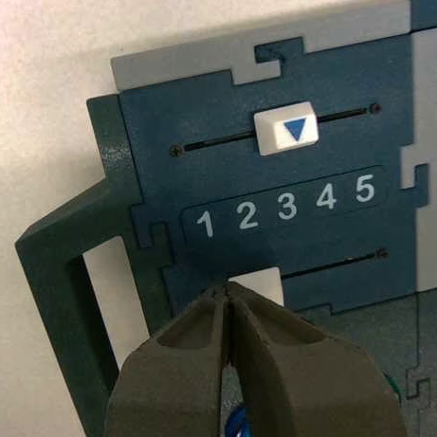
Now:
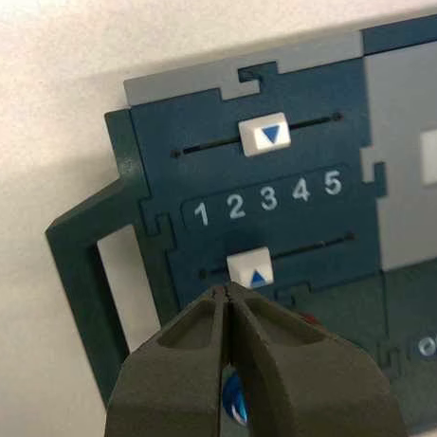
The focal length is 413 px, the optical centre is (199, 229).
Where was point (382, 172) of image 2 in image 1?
[425, 175]
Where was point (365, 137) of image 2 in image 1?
[407, 134]
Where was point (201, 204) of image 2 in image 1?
[205, 212]
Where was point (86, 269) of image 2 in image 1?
[66, 288]
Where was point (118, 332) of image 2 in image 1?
[104, 356]
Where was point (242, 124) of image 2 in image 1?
[258, 116]
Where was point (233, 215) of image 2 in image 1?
[244, 226]
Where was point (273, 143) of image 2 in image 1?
[297, 140]
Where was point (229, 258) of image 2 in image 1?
[234, 278]
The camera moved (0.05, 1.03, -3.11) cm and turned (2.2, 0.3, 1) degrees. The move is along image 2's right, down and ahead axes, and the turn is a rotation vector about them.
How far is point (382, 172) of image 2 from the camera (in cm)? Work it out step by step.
In image 1: (425, 175)
Lens distortion: small
Corrected for the turn = (425, 175) rotated by (-2.2, -0.3, -1) degrees = (420, 187)
Disparity in x = 420 - 382 = 38 px
Pixels from centre = 420 - 199 = 221 px
Depth = (focal length * move right - pixels from centre * move ahead) / disparity = (413 * 0.05 - 221 * (-3.11)) / 38 = (20.65 - (-687.31)) / 38 = 707.96 / 38 = 18.6 cm
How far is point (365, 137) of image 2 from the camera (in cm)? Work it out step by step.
In image 1: (407, 134)
Lens distortion: small
Corrected for the turn = (407, 134) rotated by (-2.2, -0.3, -1) degrees = (401, 147)
Disparity in x = 401 - 365 = 36 px
Pixels from centre = 401 - 199 = 202 px
Depth = (focal length * move right - pixels from centre * move ahead) / disparity = (413 * 0.05 - 202 * (-3.11)) / 36 = (20.65 - (-628.22)) / 36 = 648.87 / 36 = 18.0 cm
